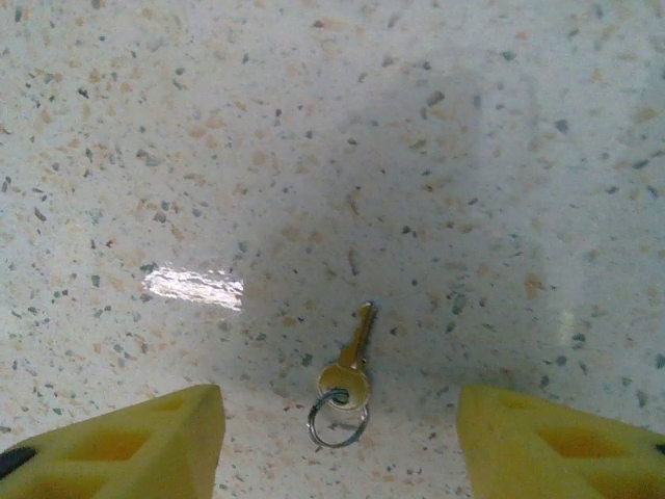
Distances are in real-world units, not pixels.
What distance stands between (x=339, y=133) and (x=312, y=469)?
0.305 feet

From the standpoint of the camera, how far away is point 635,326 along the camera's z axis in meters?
0.090

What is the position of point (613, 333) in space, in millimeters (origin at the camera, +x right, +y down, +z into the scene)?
(63, 18, 91)

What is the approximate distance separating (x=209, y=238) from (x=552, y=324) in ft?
0.278

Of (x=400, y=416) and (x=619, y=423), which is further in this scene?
(x=400, y=416)

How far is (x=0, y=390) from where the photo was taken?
13.0 centimetres

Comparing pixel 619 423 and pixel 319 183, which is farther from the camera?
pixel 319 183

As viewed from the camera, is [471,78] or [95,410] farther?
[95,410]

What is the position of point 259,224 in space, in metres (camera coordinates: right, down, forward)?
(-0.018, -0.007, 0.099)

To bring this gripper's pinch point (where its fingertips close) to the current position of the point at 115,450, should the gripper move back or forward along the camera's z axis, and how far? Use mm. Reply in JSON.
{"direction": "back", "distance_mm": 19}

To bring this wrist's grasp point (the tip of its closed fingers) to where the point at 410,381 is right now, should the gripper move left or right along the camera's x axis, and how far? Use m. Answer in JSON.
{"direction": "right", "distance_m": 0.018}

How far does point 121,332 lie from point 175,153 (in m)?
0.055

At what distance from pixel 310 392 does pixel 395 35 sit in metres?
0.088

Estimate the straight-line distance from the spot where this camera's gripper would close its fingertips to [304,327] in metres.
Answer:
0.021

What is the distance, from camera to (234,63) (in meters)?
0.090

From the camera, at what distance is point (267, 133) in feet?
0.304

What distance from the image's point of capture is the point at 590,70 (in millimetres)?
78

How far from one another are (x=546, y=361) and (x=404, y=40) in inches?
3.10

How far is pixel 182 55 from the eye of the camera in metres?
0.091

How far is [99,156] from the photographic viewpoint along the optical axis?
102 millimetres

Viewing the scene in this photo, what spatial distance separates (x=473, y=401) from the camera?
85mm

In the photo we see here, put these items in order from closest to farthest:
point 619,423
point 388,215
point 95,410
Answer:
point 619,423 → point 388,215 → point 95,410

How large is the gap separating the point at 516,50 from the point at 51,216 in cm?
12.0

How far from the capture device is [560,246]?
8.8 cm

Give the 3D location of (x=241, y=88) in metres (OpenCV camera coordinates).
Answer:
(-0.021, -0.037, 0.091)

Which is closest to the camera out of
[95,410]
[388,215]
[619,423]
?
[619,423]

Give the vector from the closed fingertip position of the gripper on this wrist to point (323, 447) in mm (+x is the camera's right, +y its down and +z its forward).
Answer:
(-4, 20, 21)
